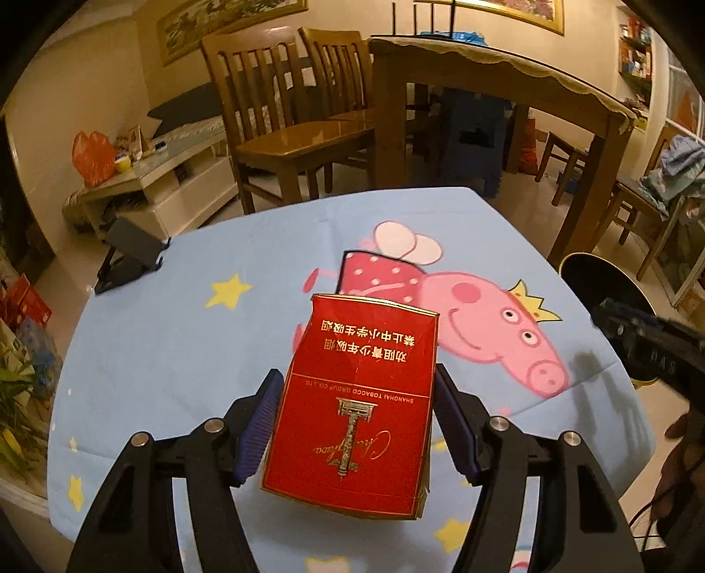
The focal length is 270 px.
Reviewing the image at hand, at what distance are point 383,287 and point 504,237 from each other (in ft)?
0.60

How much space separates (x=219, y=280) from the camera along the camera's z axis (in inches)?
10.36

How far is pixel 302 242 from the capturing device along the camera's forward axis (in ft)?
0.95

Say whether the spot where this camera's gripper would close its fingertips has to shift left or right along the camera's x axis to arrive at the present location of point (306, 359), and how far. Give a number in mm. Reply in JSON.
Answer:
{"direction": "left", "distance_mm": 19}

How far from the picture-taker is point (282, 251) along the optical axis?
11.18 inches

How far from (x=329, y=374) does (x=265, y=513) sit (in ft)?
0.37

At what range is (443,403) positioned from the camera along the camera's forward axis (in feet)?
0.31

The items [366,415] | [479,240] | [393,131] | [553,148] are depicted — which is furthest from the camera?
[553,148]

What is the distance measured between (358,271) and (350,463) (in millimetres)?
187

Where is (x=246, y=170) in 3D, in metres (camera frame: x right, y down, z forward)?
(-0.427, -0.529, 0.909)

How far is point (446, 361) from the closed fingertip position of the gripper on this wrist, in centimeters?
8.7

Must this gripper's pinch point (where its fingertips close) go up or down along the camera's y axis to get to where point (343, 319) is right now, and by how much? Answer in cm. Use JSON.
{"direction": "up", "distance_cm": 2.8}

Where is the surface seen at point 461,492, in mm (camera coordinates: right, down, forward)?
(63, 110, 121)

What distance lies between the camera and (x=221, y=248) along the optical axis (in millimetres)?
302

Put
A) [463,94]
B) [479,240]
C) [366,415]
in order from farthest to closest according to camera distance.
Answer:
[463,94] > [479,240] > [366,415]

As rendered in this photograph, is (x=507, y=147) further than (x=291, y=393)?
Yes

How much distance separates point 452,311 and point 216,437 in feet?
0.66

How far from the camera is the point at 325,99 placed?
3.173 feet

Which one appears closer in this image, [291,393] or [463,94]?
[291,393]

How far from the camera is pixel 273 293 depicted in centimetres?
24.4

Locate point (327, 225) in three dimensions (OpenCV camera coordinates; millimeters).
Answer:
(-32, -94, 307)

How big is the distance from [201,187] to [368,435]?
1.44 m

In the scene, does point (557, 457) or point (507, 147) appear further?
point (507, 147)

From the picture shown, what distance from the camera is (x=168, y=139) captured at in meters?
1.58

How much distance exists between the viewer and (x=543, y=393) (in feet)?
0.52

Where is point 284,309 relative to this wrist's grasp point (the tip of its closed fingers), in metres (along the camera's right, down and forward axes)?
(-0.061, -0.031, 0.100)

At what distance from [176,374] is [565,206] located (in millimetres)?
2049
